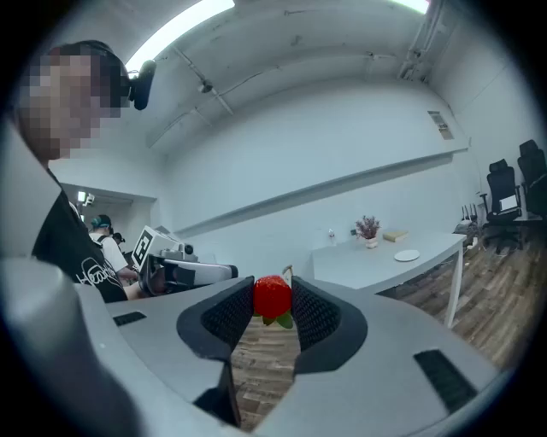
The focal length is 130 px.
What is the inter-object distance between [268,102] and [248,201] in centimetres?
152.1

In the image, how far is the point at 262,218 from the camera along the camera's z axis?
1677mm

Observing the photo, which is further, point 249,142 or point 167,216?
point 167,216

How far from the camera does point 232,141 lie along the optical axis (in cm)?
166.3

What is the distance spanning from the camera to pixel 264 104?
1564 mm

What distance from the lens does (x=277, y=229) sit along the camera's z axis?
63.97 inches

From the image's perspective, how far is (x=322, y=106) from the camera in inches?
53.51

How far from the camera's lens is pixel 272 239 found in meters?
1.639

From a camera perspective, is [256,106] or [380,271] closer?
[380,271]

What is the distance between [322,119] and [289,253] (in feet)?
5.793

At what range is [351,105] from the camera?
1.261m

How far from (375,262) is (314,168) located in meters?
1.112

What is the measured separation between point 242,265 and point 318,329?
186.2 centimetres

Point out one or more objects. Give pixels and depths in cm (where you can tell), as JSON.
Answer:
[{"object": "red strawberry", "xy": [272, 297], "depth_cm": 9.7}, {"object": "plate", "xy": [407, 255]}]

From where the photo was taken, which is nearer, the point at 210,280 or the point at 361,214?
the point at 210,280

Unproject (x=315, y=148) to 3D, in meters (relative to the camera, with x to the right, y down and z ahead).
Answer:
(0.491, -0.789, 1.375)

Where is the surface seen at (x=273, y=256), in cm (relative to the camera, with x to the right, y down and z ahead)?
(-1.0, 52.4, 163.3)

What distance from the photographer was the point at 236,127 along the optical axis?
65.36 inches
